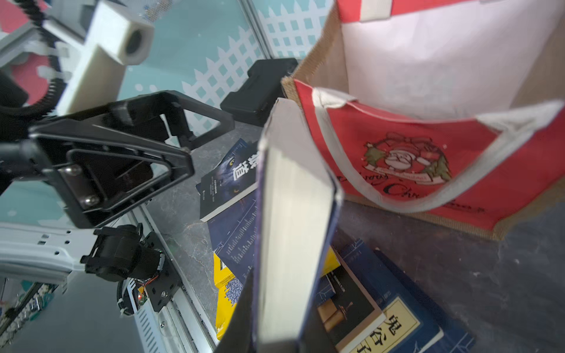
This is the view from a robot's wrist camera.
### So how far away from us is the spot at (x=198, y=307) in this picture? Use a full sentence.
The picture puts the spot at (x=198, y=307) at a depth of 15.3 inches.

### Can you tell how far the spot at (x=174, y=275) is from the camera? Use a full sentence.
Relative to the camera, the spot at (x=174, y=275) sits at a depth of 17.4 inches.

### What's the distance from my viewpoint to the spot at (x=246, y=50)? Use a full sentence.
The distance between the lens and the spot at (x=246, y=50) is 32.1 inches.

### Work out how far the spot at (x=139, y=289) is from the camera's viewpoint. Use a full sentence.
From the viewpoint of this photo, the spot at (x=139, y=289) is 18.3 inches away.

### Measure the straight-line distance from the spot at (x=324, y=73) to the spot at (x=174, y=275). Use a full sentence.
The straight-line distance between the spot at (x=324, y=73) and the spot at (x=174, y=275) is 19.1 inches.

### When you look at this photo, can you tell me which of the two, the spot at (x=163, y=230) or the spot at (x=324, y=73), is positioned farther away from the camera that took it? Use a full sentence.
For the spot at (x=163, y=230) versus the spot at (x=324, y=73), the deeper object is the spot at (x=163, y=230).

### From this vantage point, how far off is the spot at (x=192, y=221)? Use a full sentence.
In camera coordinates, the spot at (x=192, y=221) has a depth of 20.6 inches.

